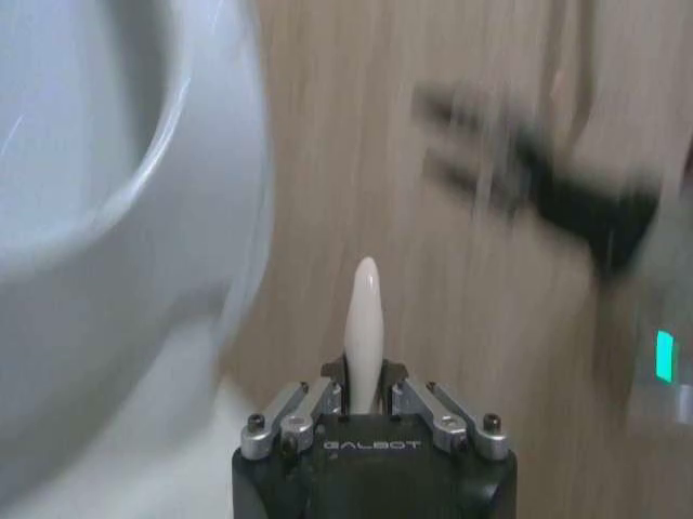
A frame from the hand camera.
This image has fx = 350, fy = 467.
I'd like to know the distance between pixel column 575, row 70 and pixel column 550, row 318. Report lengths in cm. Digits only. 26.0
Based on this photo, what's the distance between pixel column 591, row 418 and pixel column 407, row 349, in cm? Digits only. 26.4
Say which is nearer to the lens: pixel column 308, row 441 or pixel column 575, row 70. pixel column 308, row 441
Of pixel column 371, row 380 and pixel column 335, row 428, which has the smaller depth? pixel column 335, row 428
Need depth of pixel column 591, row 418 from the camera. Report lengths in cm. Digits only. 48.5
